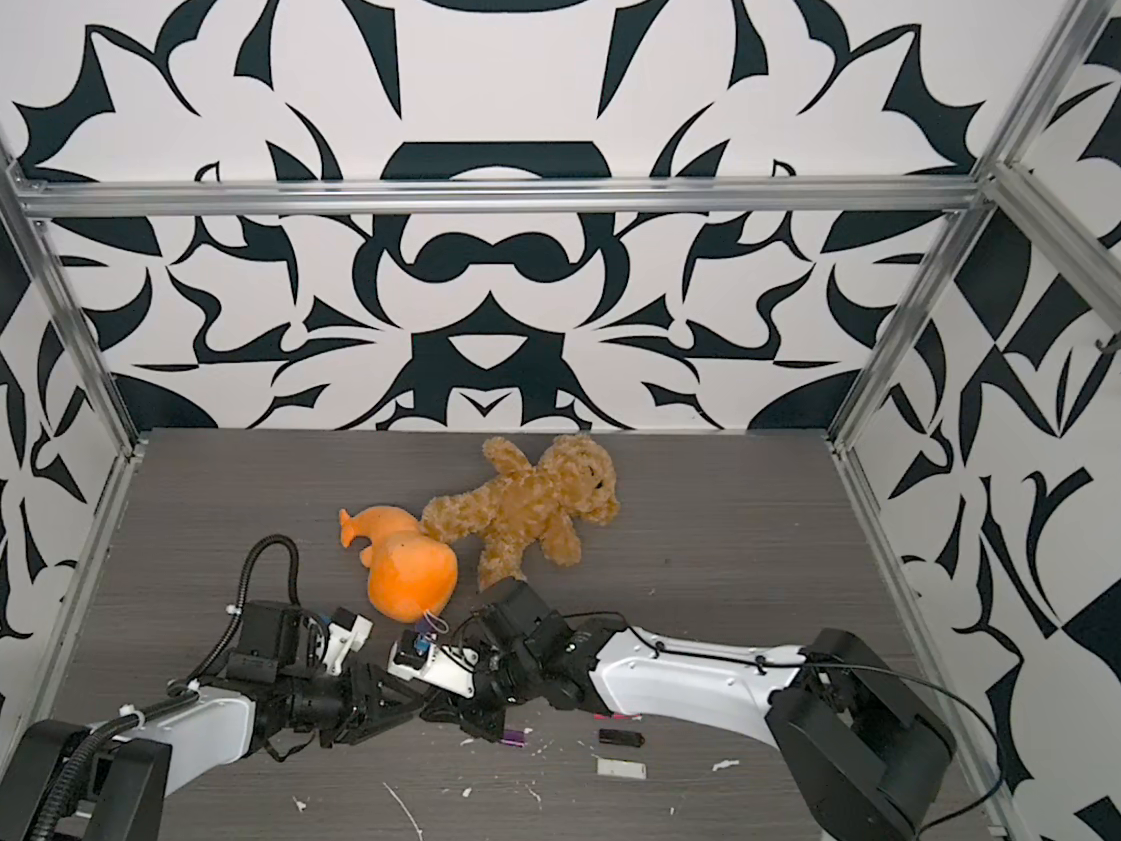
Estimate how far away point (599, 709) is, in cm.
66.3
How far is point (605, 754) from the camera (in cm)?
89.7
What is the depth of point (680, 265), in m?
1.04
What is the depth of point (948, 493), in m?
1.01
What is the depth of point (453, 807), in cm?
86.5
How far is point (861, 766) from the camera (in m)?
0.48
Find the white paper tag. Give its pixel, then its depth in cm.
(638, 770), 88.5 cm
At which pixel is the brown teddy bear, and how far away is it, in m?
(545, 498), 1.061 m
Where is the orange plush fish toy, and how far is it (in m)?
(414, 573), 0.962 m
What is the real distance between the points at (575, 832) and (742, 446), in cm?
71.4
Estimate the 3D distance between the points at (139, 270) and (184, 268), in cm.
6.2
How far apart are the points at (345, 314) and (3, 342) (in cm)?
43.9
